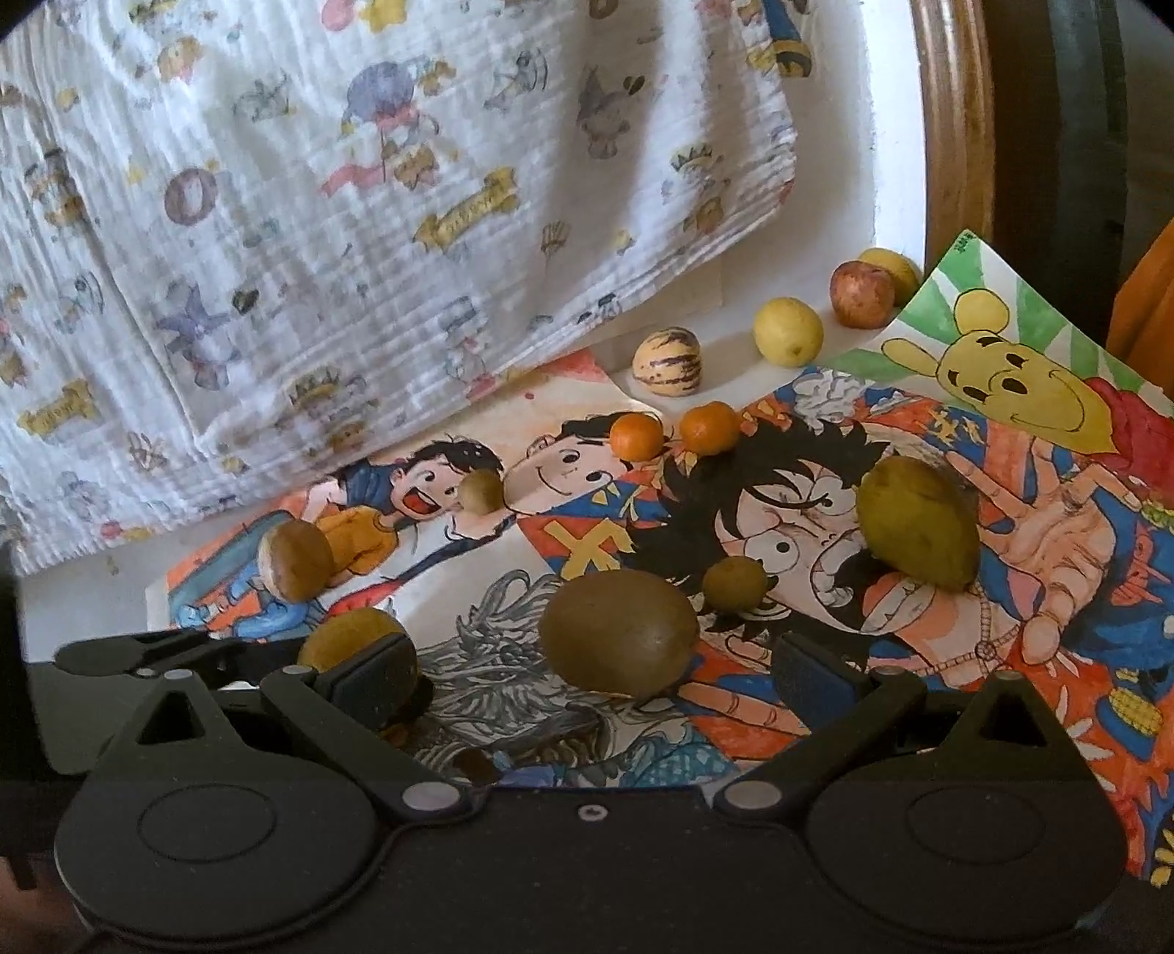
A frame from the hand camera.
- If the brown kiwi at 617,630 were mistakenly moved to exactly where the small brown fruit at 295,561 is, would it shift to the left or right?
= left
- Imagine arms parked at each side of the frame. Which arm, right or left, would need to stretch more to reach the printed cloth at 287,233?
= right
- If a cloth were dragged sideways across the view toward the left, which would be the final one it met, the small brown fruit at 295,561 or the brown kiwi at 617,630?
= the small brown fruit
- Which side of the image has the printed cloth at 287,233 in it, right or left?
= left
